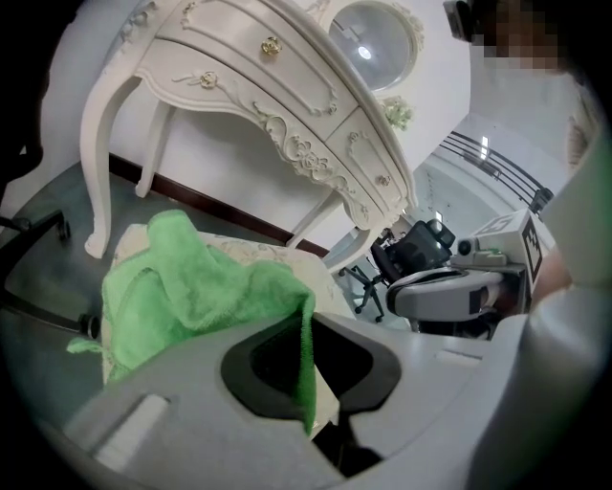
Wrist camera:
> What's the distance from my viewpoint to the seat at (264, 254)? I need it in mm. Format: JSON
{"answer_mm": 202}
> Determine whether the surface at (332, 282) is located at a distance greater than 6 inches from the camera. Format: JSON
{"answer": true}
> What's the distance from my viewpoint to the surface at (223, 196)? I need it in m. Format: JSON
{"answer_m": 0.714}
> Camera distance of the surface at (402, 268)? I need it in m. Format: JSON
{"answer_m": 1.355}
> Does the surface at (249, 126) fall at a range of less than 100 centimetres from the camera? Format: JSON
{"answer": true}
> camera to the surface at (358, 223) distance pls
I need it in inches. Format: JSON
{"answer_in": 19.4}
